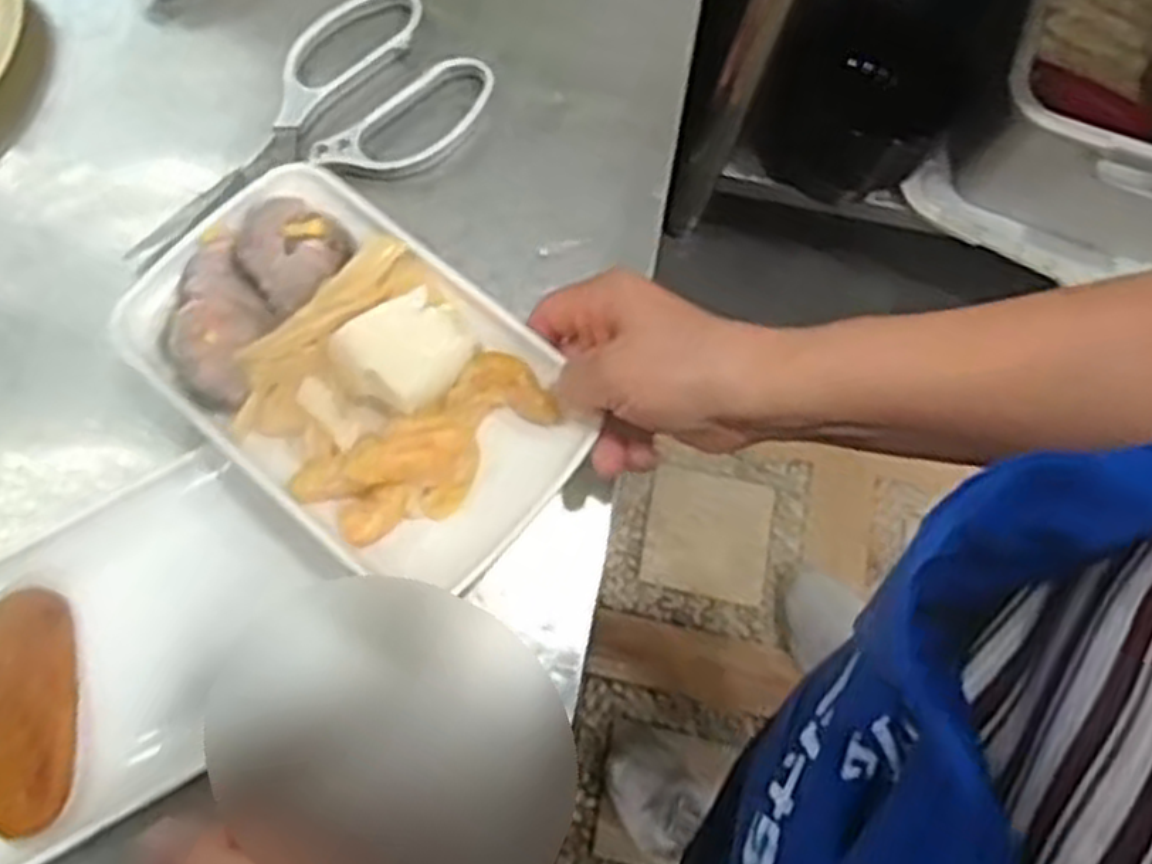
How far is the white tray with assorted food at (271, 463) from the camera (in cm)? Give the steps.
Endpoints: (186, 232), (518, 539)
Actual span: about 20.3 cm
Span in the image = sqrt((518 - 186)^2 + (539 - 232)^2) = 452 px
Focal length: about 1080 px
Depth = focal length * actual span / span in the image = 1080 * 20.3 / 452 = 48.5 cm
